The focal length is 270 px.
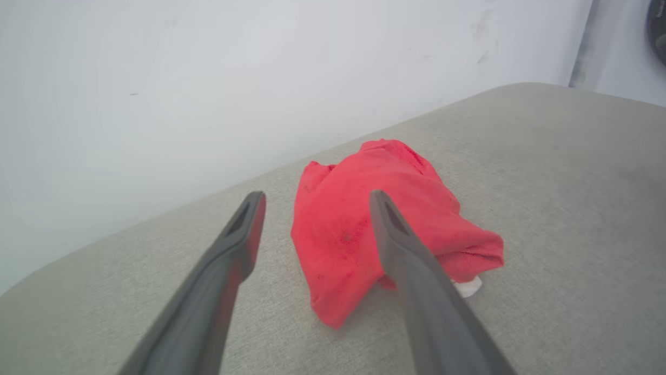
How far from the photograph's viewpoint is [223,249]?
75 mm

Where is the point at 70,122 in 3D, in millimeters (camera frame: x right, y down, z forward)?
(-446, -111, 421)

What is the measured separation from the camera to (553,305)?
205 mm

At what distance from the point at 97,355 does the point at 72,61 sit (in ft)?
1.42

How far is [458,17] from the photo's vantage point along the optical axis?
0.65 m

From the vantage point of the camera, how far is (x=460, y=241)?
0.18 meters

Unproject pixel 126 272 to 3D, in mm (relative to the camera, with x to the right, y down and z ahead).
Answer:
(-246, 102, 306)

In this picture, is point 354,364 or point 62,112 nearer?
point 354,364

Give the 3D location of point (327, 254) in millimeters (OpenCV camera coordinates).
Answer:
(-4, 53, 211)

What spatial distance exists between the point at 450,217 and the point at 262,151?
1.540 ft

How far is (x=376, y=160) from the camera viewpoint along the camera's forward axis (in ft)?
0.90

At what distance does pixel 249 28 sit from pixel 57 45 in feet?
0.98

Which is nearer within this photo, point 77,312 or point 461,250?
point 461,250

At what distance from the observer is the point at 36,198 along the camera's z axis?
449 millimetres

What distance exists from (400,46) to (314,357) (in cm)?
64.2

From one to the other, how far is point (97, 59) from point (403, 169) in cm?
50.5

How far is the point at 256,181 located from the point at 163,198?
0.849ft

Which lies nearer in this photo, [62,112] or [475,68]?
[62,112]

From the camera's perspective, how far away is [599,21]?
2.849 ft

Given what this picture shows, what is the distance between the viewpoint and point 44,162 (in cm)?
43.0

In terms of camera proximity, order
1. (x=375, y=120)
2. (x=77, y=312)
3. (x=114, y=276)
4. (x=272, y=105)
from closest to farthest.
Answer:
1. (x=77, y=312)
2. (x=114, y=276)
3. (x=272, y=105)
4. (x=375, y=120)

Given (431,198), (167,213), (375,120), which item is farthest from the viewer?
(375,120)

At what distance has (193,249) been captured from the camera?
0.32 metres
